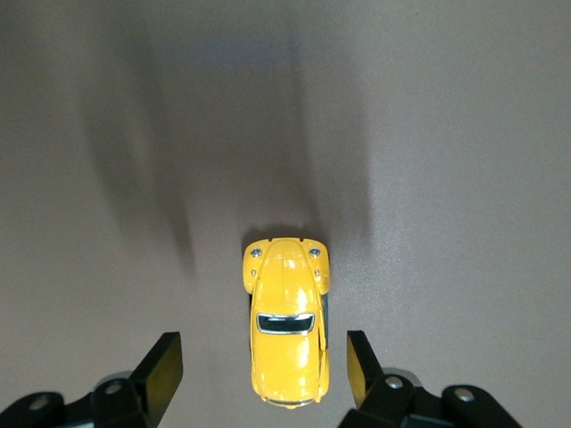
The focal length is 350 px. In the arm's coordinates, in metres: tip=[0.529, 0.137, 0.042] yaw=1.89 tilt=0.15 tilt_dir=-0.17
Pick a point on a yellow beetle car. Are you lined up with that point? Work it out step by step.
Yellow beetle car: at (286, 269)
Where the gripper would land: (266, 332)
Gap right in the image ≈ 0.010 m
Gap up in the image ≈ 0.029 m
Image right, in the arm's axes = (cos(yaw), sin(yaw)) = (cos(1.89), sin(1.89)) = (-0.314, 0.949)
Image up, in the arm's axes = (-sin(yaw), cos(yaw)) = (-0.949, -0.314)
Move = gap right × image right + gap up × image up = 0.010 × (-0.314, 0.949) + 0.029 × (-0.949, -0.314) = (-0.031, 0.000) m
Target = tip + move = (0.529, 0.137) + (-0.031, 0.000) = (0.498, 0.137) m
Length of the move = √((-0.031)² + 0.000²) = 0.031 m
Lined up (within 0.02 m)? 0.031 ≥ 0.02, so no
